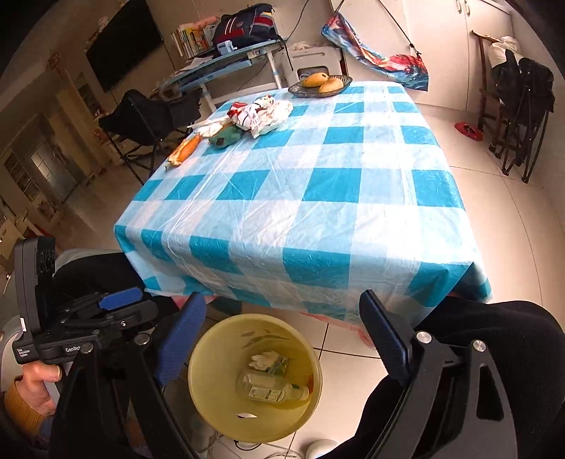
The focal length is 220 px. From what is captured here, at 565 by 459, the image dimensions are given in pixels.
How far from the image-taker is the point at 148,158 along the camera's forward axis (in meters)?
1.694

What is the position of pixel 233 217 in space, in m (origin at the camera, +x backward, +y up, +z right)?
(-0.220, 0.020, -0.050)

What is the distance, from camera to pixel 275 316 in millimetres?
580

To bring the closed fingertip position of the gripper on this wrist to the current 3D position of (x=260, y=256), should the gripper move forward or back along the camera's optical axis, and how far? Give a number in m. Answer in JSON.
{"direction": "forward", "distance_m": 0.058}

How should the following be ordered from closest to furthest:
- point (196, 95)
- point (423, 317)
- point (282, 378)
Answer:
point (423, 317) → point (282, 378) → point (196, 95)

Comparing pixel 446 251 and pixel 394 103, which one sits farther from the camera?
pixel 394 103

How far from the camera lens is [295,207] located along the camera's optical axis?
0.203m

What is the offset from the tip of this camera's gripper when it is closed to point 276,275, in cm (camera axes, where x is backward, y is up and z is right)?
(-7.7, 0.0, -0.7)

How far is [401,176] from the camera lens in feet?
0.623

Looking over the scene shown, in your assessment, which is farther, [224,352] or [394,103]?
[224,352]

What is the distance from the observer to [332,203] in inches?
7.65

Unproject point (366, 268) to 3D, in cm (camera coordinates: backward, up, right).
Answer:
(-15.5, -2.4, 6.4)

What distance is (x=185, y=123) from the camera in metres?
1.017

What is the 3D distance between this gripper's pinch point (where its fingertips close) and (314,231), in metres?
0.070

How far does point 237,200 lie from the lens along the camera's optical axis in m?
0.237

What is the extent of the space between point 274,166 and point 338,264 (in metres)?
0.155

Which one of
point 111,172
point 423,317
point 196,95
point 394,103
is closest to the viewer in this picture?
point 423,317

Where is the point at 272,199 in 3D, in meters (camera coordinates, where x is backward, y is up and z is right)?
(-0.221, 0.039, -0.010)

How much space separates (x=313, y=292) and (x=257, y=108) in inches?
11.36

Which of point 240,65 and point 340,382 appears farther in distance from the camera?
point 240,65

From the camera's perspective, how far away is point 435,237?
0.140 meters

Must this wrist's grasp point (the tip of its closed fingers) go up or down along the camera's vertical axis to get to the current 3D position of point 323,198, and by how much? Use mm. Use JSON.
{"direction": "up", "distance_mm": 73}

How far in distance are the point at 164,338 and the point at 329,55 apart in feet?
4.558

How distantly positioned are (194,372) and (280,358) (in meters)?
0.224

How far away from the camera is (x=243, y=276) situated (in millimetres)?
236

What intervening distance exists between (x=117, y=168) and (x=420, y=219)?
10.368ft

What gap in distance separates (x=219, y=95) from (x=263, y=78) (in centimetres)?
41.7
